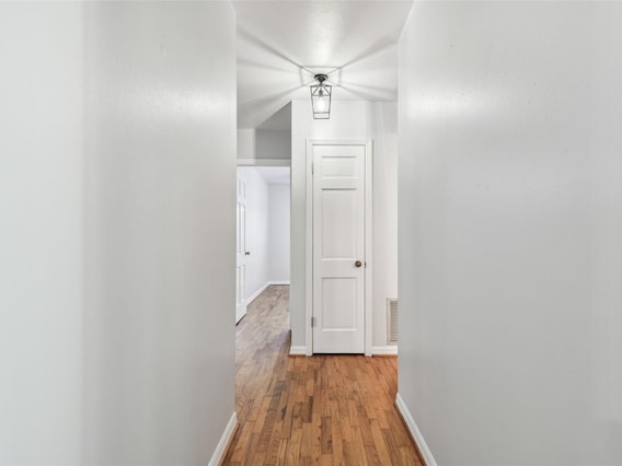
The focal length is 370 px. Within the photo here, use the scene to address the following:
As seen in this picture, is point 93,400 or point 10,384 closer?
point 10,384

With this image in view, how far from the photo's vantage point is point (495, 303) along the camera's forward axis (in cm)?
113

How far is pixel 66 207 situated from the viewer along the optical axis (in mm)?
750

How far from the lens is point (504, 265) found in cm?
108

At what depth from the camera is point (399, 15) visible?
7.37 ft

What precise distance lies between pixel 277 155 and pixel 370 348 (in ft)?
8.03

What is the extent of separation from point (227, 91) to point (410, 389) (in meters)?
2.06

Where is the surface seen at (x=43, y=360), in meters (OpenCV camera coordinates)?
(-0.50, 0.24, 0.69)

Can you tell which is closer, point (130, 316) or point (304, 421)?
point (130, 316)

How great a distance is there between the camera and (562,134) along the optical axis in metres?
0.83

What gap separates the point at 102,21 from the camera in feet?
2.85

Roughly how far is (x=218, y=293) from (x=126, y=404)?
0.90m

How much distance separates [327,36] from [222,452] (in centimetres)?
261

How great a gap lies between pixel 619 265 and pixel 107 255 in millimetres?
1087

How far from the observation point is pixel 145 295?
1.09m

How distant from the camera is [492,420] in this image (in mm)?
1146

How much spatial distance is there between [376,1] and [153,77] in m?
1.56

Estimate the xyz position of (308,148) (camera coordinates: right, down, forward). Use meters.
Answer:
(-0.03, -0.84, 3.61)

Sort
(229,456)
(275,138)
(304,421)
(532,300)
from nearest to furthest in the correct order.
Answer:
(532,300) → (229,456) → (304,421) → (275,138)

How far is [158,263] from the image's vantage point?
1181 mm

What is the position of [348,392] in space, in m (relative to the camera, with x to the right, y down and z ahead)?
(0.29, 1.20, 2.75)

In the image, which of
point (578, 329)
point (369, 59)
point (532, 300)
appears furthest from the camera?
point (369, 59)
